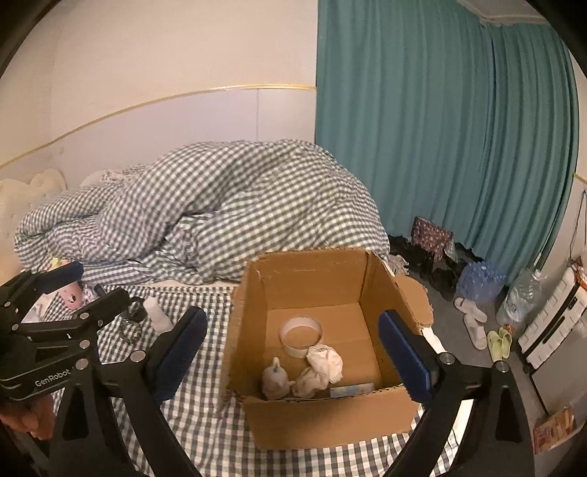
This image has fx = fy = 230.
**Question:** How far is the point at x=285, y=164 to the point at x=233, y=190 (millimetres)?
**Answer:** 151 millimetres

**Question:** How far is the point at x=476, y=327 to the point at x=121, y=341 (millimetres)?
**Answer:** 1668 millimetres

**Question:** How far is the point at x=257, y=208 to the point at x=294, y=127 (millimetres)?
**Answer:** 903 millimetres

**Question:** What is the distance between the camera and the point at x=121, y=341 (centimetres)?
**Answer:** 37.8 centimetres

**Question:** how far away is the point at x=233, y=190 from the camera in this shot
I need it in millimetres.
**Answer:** 545 millimetres

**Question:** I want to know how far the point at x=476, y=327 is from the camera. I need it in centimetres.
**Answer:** 99.2 centimetres

